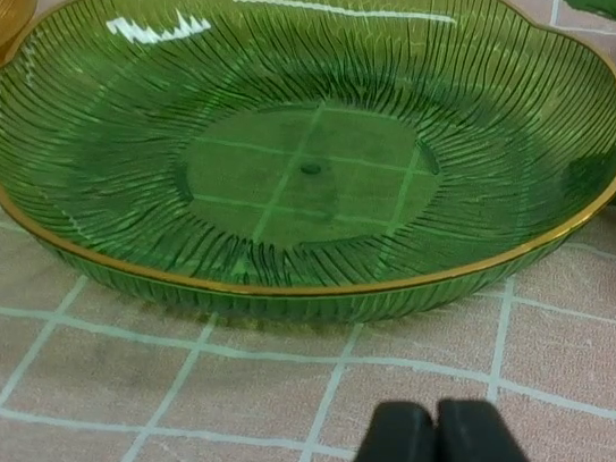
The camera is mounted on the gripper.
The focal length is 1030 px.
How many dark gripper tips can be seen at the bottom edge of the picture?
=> There are two dark gripper tips at the bottom edge.
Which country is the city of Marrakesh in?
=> Morocco
What's the distance between the spot at [314, 435] and the green plate seen at [298, 169]? In inches, please.
=> 5.7
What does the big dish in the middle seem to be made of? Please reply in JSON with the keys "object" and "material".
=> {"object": "dish", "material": "clear tinted glass or plastic"}
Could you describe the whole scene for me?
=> A see-through green dish with a ribbed surface and a gold rim sits on a pinkish cloth patterned with pale grid lines. Two dark gripper tips poke in at the bottom, and parts of other objects show at the edges, including something amber at the top left and something green at the top right.
